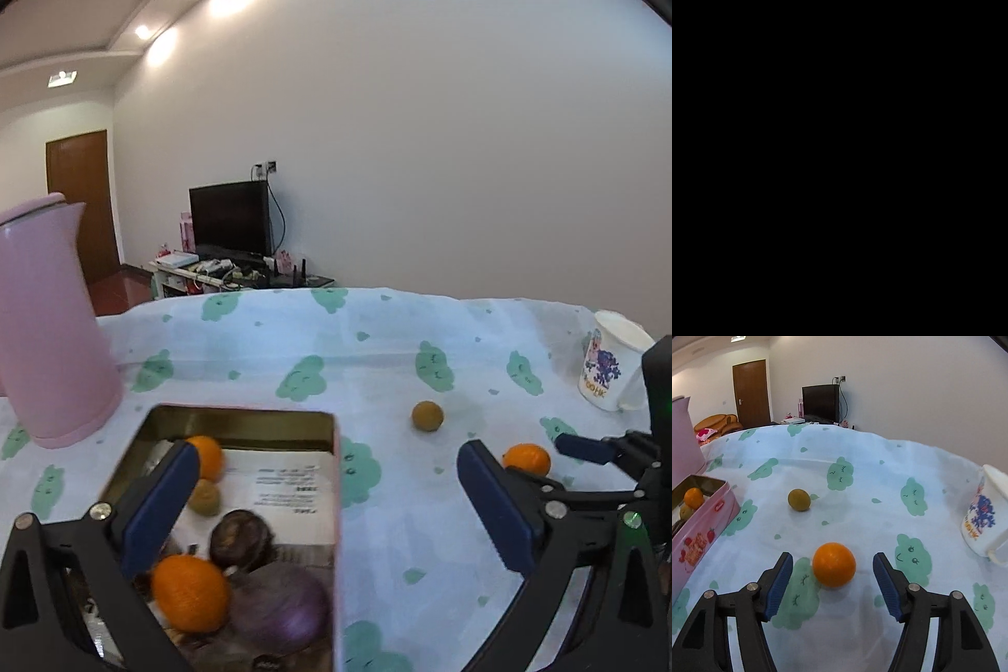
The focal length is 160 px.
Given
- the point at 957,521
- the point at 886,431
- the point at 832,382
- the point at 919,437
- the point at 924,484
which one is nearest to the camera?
the point at 957,521

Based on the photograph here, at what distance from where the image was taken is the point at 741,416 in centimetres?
298.0

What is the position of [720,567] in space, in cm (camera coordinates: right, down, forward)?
(-12.9, 6.7, 12.5)

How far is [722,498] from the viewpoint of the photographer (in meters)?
0.16

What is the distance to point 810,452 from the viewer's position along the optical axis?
27.3cm

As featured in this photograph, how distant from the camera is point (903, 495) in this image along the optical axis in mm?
228

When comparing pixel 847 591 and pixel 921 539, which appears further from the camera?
pixel 921 539

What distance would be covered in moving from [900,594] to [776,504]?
18.6cm

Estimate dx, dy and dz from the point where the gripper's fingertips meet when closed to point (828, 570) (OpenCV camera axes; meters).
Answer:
(-0.003, 0.004, -0.016)

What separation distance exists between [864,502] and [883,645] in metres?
0.17

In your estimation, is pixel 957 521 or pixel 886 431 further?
pixel 886 431

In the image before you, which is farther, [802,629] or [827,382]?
[827,382]

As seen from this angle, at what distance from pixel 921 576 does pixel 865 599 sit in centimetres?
6.2

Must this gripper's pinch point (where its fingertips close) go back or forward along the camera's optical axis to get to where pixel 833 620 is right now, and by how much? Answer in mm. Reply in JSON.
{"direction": "back", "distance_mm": 25}

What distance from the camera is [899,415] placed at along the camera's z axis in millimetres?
1066

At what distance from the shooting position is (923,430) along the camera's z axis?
0.96 meters

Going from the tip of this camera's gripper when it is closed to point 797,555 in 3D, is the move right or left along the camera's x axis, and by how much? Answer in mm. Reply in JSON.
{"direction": "left", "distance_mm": 37}

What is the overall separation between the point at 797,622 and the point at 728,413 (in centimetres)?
441.4

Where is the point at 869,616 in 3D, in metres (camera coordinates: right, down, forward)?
(0.026, 0.091, 0.105)

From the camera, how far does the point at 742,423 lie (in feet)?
10.17

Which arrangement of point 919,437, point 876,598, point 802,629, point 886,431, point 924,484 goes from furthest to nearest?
point 886,431 > point 919,437 > point 924,484 > point 876,598 > point 802,629

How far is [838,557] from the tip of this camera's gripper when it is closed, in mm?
14

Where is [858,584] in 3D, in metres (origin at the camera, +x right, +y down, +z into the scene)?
(0.017, 0.071, 0.128)

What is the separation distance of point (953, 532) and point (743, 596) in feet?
0.78

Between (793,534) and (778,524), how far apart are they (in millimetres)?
26

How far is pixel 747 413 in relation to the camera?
119.04 inches

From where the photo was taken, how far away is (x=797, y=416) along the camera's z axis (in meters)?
2.33
